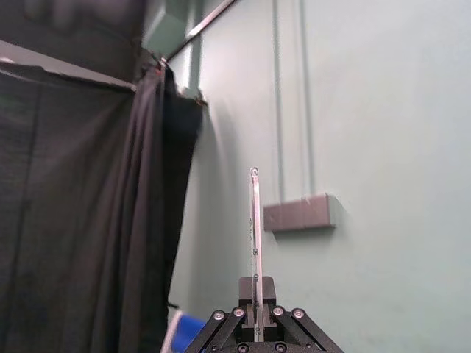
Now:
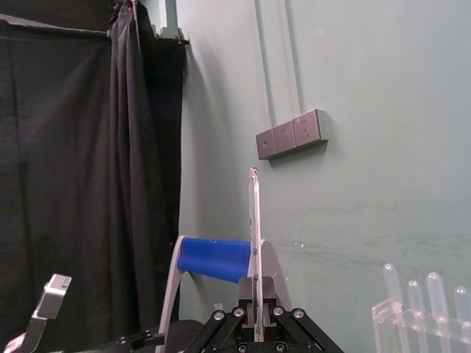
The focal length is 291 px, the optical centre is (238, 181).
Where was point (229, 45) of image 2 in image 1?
[246, 114]
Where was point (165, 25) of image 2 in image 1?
[186, 85]
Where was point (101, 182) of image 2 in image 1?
[101, 230]
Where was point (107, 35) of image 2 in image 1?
[131, 89]
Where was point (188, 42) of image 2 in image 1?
[206, 103]
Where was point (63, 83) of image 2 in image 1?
[82, 128]
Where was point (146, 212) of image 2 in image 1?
[143, 270]
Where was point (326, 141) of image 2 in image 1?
[334, 226]
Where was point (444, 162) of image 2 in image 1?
[454, 272]
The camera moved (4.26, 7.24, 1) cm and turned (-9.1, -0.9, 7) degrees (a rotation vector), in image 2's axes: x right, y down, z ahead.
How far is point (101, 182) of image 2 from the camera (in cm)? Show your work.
Same point in image 1: (101, 230)
Lens distortion: small
Without the rotation = (101, 230) rotated by (9.1, 0.9, -7) degrees = (113, 199)
Shift in y = 199 - 182 = 17 px
Pixels from centre = 199 - 181 = 18 px
Depth = (focal length * move down - pixels from centre * move ahead) / shift = (291 * 7.24 - 18 * 1) / 17 = (2106.84 - 18) / 17 = 2088.84 / 17 = 122.9 cm
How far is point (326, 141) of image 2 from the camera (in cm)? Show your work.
Same point in image 1: (334, 226)
Lens distortion: small
Without the rotation = (334, 226) rotated by (9.1, 0.9, -7) degrees = (340, 167)
Shift in y = 167 - 141 = 26 px
Pixels from centre = 167 - 181 = -14 px
Depth = (focal length * move down - pixels from centre * move ahead) / shift = (291 * 7.24 - (-14) * 1) / 26 = (2106.84 - (-14)) / 26 = 2120.84 / 26 = 81.6 cm
